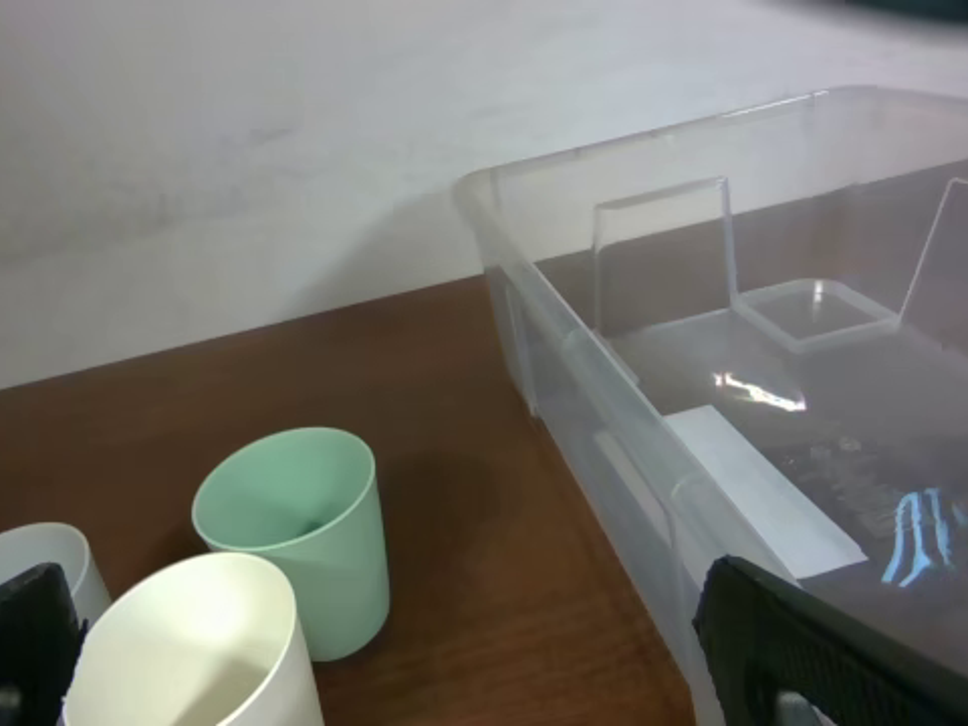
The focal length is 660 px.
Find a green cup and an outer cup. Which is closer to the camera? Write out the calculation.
Green cup: at (287, 497), depth: about 32.0 cm
Outer cup: at (194, 658), depth: about 25.5 cm
Comparison: 25.5 < 32.0
Closer to the camera: outer cup
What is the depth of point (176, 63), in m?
0.525
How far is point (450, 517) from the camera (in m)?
0.360
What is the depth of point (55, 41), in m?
0.509
